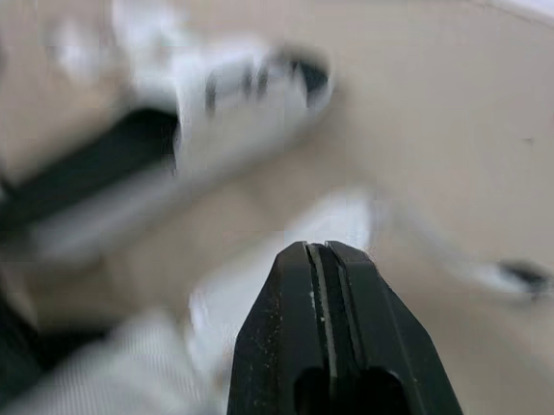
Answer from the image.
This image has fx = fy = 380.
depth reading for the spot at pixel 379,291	6.7 cm
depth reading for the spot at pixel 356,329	6.0 cm
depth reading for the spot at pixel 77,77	34.4 cm
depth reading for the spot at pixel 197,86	22.2 cm
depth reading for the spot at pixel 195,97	21.9 cm
